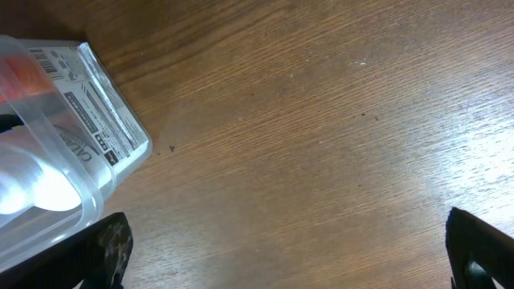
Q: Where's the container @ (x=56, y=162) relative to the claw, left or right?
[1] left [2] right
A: 1
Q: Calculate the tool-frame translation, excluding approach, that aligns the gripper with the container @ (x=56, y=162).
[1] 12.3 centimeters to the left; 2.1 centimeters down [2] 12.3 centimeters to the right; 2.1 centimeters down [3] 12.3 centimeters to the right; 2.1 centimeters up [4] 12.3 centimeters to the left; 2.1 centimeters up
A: 1
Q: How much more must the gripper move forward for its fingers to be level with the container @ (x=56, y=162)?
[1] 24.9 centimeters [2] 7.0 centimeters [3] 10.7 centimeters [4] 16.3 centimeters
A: 2
